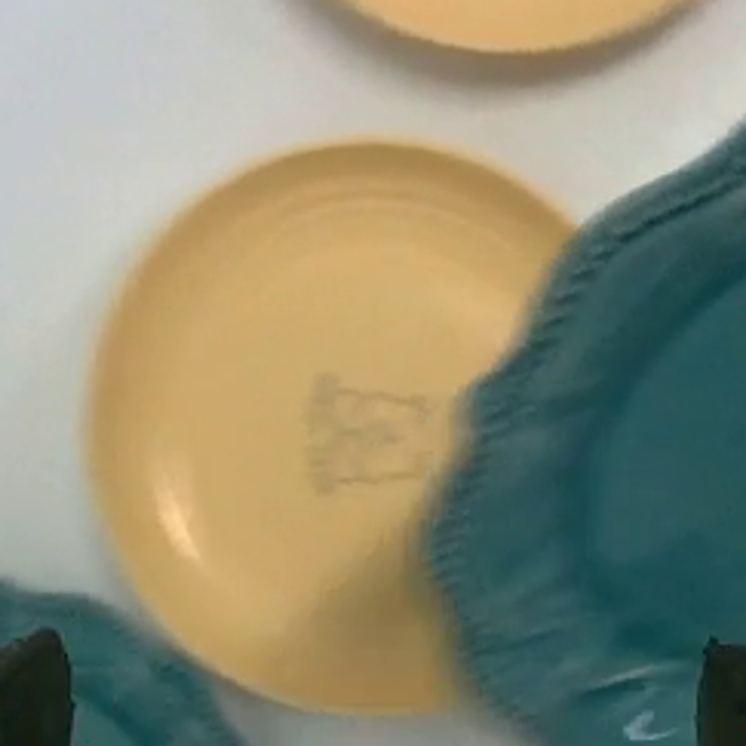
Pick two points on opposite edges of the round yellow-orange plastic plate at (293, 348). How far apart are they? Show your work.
Real size ≈ 19.5 cm
Opposite edges: (238, 681), (370, 142)
Size in the image = √((370 - 238)² + (681 - 142)²) = 555 px
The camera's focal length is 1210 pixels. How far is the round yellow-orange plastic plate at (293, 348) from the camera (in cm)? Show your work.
Depth = focal length · real size / size in the image = 1210 · 19.5 / 555 = 42.5 cm
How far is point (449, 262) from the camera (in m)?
0.43
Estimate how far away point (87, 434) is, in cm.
42.0
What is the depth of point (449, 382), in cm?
43.1
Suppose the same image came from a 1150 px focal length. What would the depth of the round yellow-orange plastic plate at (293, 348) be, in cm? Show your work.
Depth = focal length · real size / size in the image = 1150 · 19.5 / 555 = 40.4 cm
